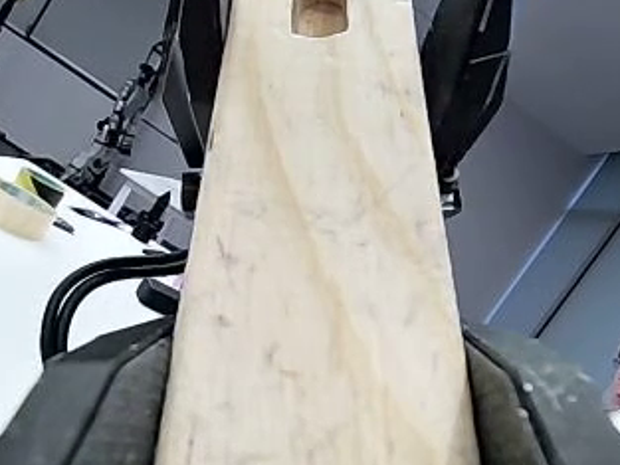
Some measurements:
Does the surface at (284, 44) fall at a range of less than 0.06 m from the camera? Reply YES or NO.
NO
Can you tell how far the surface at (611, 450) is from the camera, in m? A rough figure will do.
roughly 0.06 m
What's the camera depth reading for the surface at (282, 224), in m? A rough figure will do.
roughly 0.09 m
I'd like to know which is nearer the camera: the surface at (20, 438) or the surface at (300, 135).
the surface at (20, 438)
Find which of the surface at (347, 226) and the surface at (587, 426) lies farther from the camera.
the surface at (347, 226)
